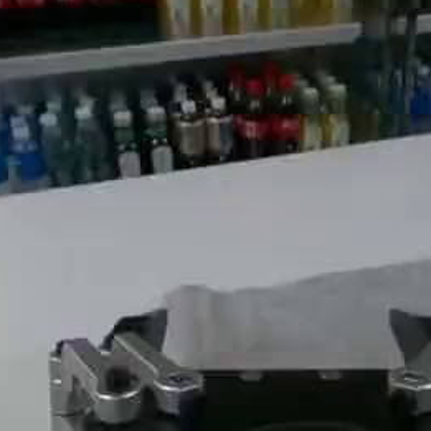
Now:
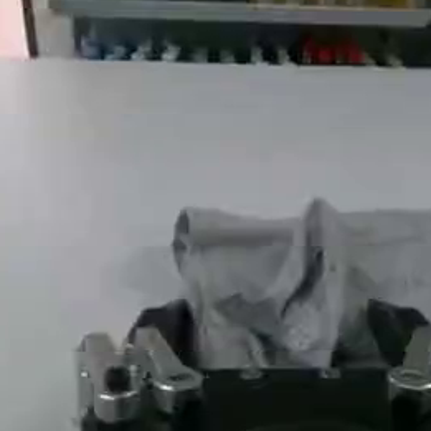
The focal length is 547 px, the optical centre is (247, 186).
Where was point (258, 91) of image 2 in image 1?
[212, 220]
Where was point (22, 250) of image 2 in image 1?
out of view
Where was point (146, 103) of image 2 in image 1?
[67, 276]
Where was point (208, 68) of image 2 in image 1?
[141, 186]
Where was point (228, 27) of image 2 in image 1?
[145, 64]
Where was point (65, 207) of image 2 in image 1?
out of view
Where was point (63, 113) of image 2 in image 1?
out of view
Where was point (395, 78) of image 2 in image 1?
[371, 161]
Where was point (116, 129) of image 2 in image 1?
[31, 348]
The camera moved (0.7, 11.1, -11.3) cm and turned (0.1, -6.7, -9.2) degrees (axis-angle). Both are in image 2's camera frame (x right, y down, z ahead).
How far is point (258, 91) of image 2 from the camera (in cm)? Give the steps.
Match in image 1: (212, 220)
Lens distortion: small
With the camera's turn undone = (212, 220) rotated by (-0.1, 6.7, 9.2) degrees = (271, 220)
Disparity in y = 220 - 91 = 129 px
Pixels from centre = 220 - 186 = 34 px
Depth = (focal length · move down - pixels from centre · move ahead) / disparity = (547 · 11.1 - 34 · (-11.3)) / 129 = (6071.7 - (-384.2)) / 129 = 6455.9 / 129 = 50.0 cm
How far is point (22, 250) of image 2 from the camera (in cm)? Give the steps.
Match in image 1: out of view, so can't triangulate
Depth ≈ 26.8 cm
